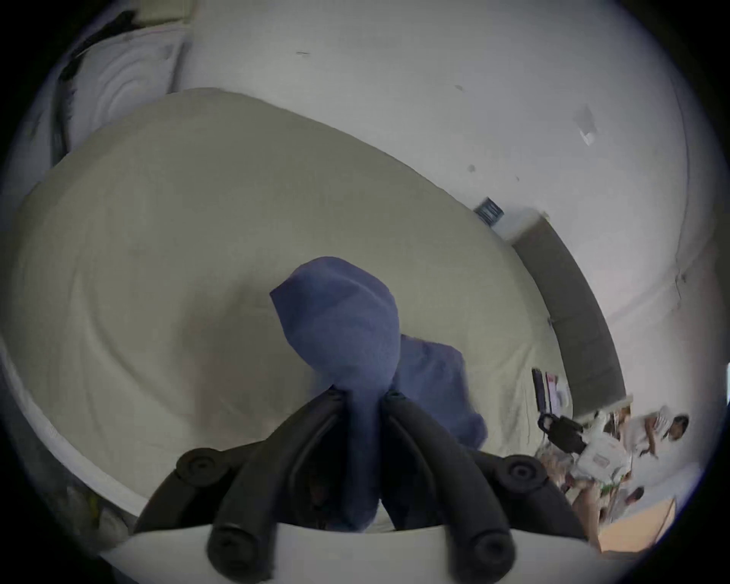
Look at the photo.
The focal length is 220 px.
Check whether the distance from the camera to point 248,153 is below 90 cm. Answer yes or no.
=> Yes.
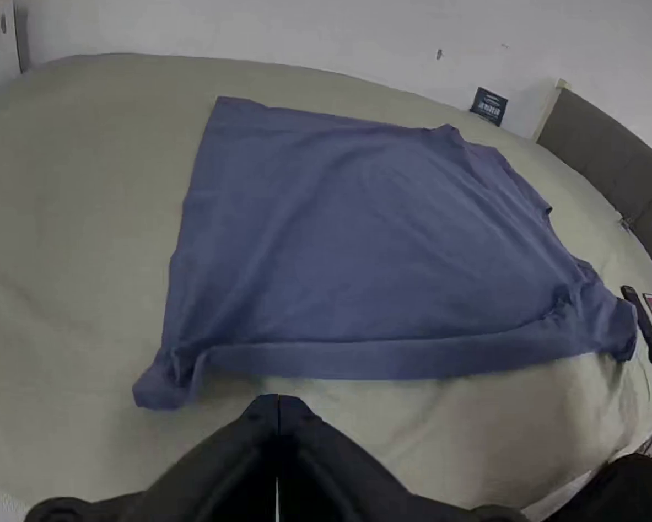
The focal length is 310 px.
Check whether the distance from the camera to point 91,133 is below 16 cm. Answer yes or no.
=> No.
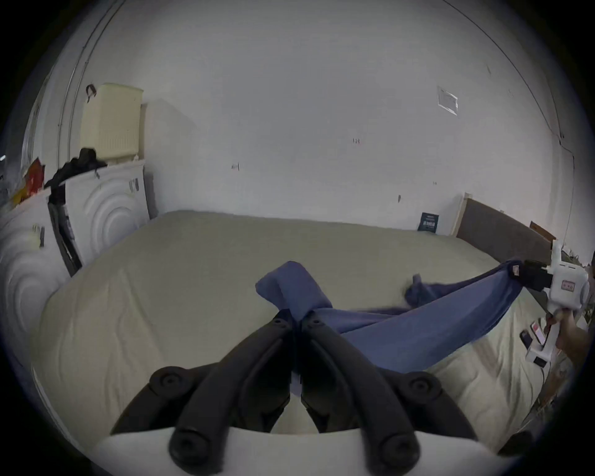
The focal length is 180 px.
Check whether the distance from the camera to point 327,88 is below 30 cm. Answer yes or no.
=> No.
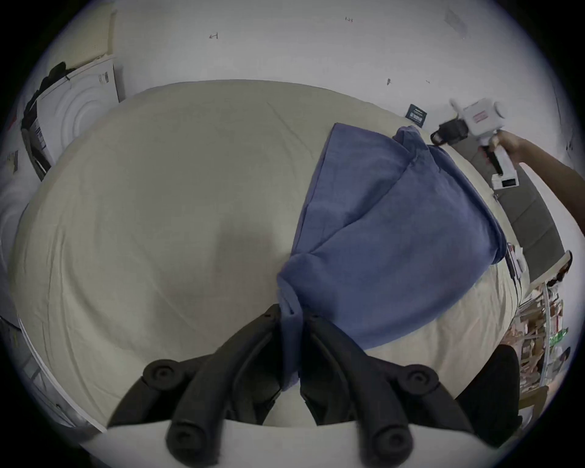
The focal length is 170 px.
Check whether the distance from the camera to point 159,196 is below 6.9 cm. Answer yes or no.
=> No.
